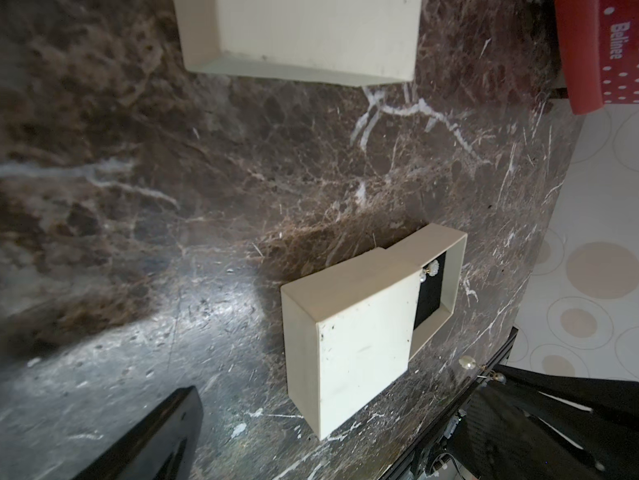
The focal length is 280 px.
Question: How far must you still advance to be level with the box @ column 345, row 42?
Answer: 4.5 cm more.

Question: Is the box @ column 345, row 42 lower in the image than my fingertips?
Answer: No.

